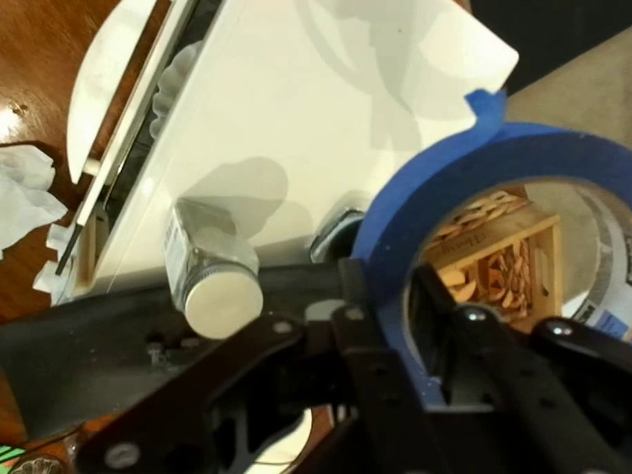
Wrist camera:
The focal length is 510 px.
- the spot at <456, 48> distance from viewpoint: 38.1 cm
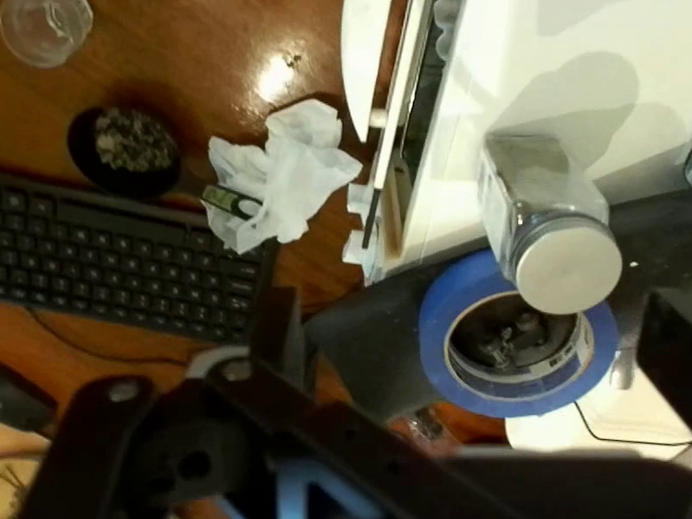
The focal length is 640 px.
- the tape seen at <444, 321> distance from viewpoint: 34.7 cm
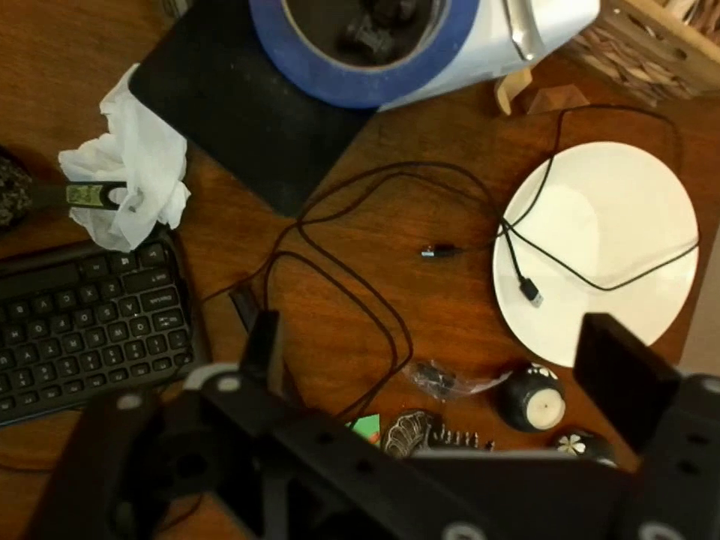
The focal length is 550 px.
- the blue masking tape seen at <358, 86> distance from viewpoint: 25.6 cm
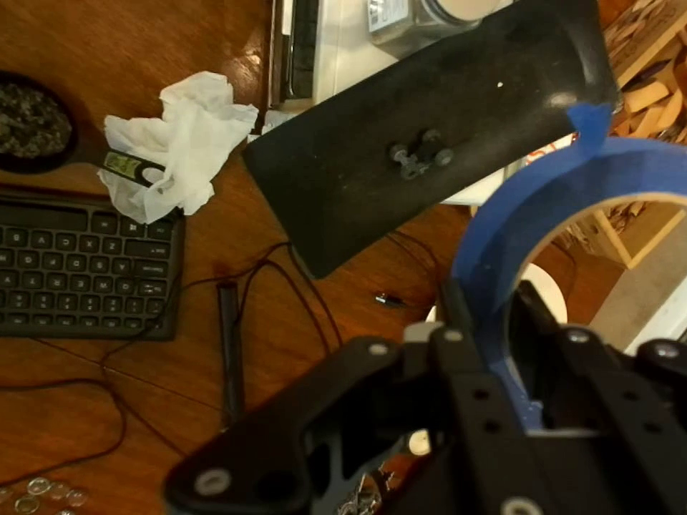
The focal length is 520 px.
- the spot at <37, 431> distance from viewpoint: 56.1 cm
